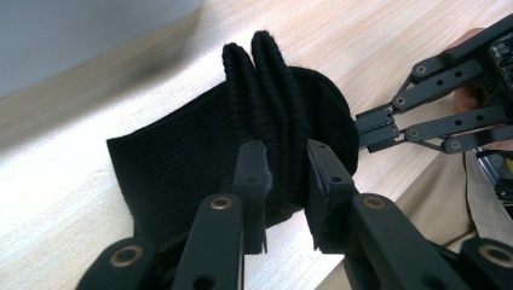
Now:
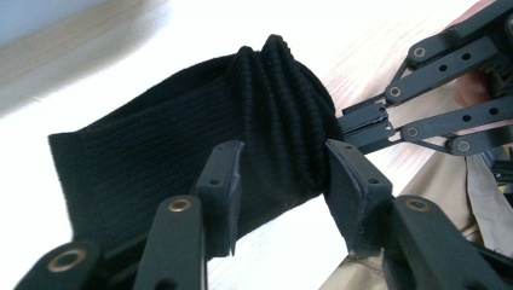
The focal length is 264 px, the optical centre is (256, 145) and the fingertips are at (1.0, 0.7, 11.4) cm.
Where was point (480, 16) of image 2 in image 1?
[469, 42]
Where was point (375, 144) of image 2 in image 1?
[383, 143]
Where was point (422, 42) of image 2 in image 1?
[423, 62]
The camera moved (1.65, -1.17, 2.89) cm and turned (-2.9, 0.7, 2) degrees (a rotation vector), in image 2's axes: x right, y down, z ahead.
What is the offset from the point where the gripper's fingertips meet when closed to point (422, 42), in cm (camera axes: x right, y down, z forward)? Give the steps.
In image 1: (423, 62)
Lens distortion: small
With the camera's turn undone = (423, 62) rotated by (2.9, -0.7, -2) degrees = (418, 42)
Disparity in x = 418 − 422 = -4 px, too small to triangulate
Depth ≈ 13.4 cm
Right of the camera = (x − centre x) × depth / focal length = (422 − 256) × 13.4 / 264 = 8.4 cm
Down from the camera = (y − centre y) × depth / focal length = (42 − 145) × 13.4 / 264 = -5.2 cm
From the fingertips = (right, down, depth) − fingertips = (8.4, -5.2, 13.4) − (1.0, 0.7, 11.4) = (7.4, -5.9, 2.0) cm
Is that point where the fingertips would close? no
